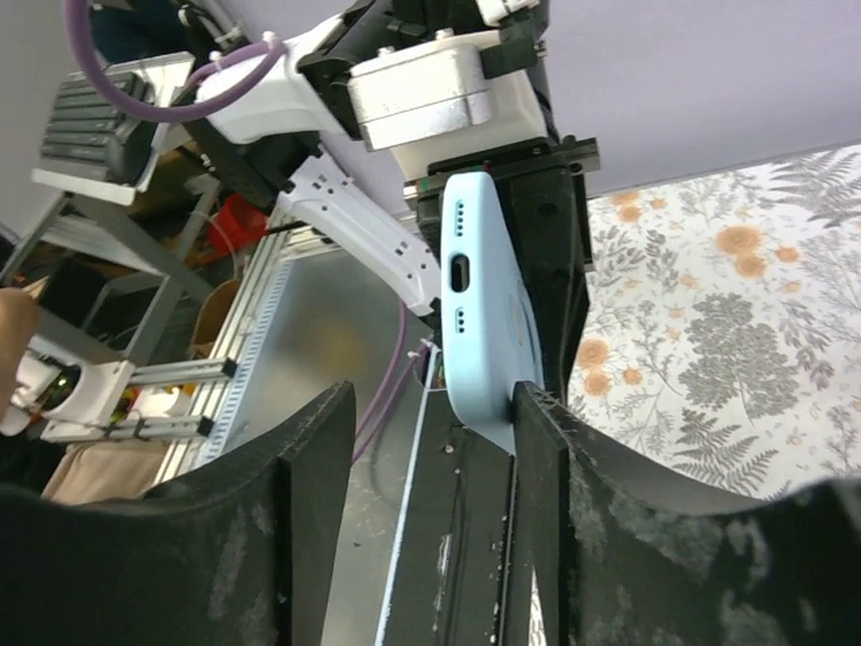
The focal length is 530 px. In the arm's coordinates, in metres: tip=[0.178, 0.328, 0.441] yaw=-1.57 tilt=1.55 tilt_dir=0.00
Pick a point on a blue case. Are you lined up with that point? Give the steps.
Blue case: pixel (491, 350)
Spot straight below the gripper: (632, 633)
Error right in the picture ≈ 0.022 m, ignoring height (the point only appears left of the landing spot because of the viewpoint)
Error up in the picture ≈ 0.003 m
Picture right, in the arm's axes = (cos(yaw), sin(yaw)) = (cos(-1.57), sin(-1.57)) = (0.001, -1.000)
Picture up, in the arm's axes = (-sin(yaw), cos(yaw)) = (1.000, 0.001)
Move = error right * picture right + error up * picture up = 0.022 * (0.001, -1.000) + 0.003 * (1.000, 0.001) = (0.003, -0.022) m
New position = tip + move = (0.178, 0.328) + (0.003, -0.022) = (0.181, 0.306) m
Length of the move = sqrt(0.003^2 + (-0.022)^2) = 0.022 m
Lined up (within 0.02 m)? 0.022 >= 0.02, so no
